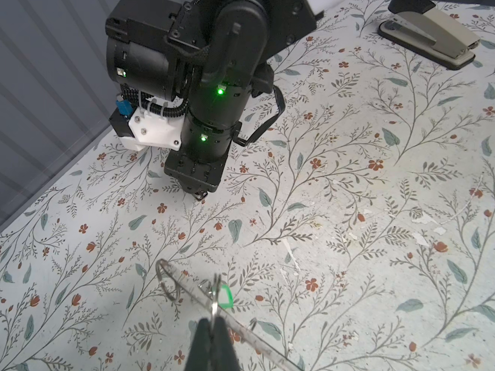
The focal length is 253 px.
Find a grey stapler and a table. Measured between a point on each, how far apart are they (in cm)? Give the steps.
Grey stapler: pixel (429, 29), depth ≈ 39.2 cm
Table: pixel (356, 181), depth ≈ 34.0 cm
Difference across the image ≈ 26.6 cm
Depth difference = 39.2 - 34.0 = 5.2 cm
Straight-line distance = sqrt(difference across the image^2 + depth difference^2) = sqrt(26.6^2 + 5.2^2) = 27.1 cm
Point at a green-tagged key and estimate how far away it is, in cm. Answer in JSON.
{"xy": [225, 297], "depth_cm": 31.1}
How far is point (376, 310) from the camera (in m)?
0.26
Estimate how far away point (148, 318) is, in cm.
32.4
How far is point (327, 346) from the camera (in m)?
0.26
